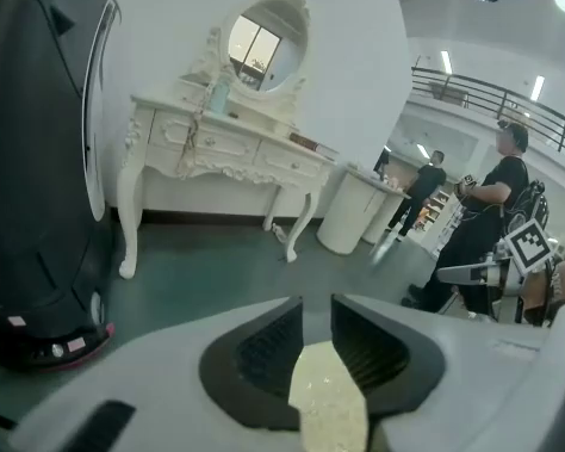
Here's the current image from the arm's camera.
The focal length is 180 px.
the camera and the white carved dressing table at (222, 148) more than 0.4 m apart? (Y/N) Y.
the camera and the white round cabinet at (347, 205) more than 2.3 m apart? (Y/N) N.
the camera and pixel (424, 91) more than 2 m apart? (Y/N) Y.
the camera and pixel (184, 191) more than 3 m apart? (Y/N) N.
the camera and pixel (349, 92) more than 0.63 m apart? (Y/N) Y.
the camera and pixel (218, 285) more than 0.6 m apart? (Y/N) Y.
